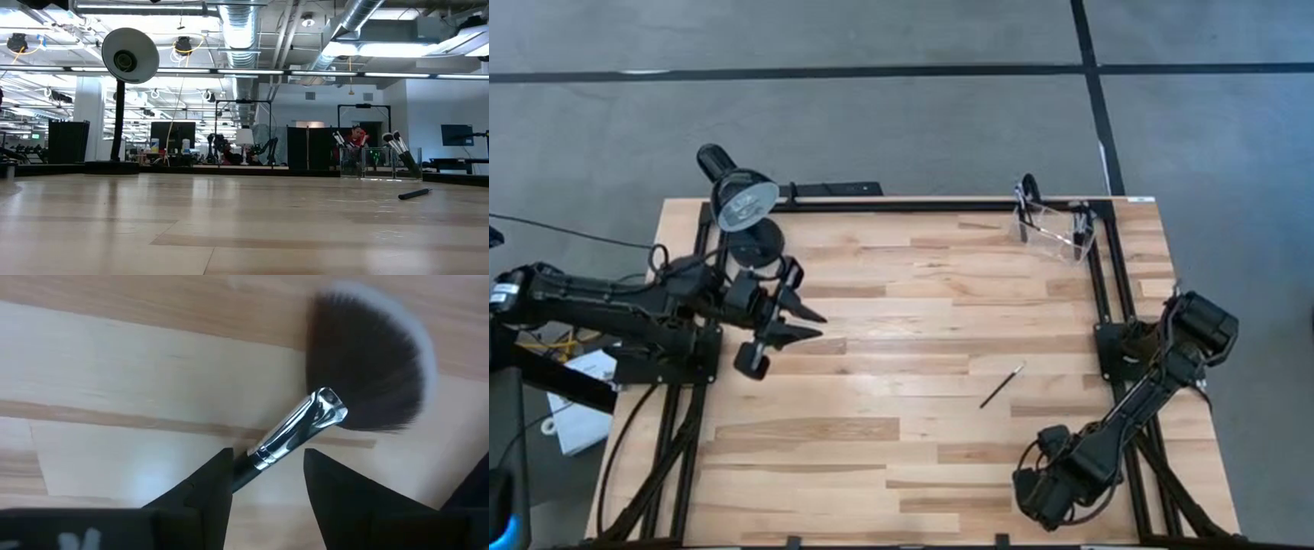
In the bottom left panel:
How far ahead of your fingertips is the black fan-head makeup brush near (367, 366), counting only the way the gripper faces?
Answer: 0.7 centimeters
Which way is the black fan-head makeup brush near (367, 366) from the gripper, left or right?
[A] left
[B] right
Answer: B
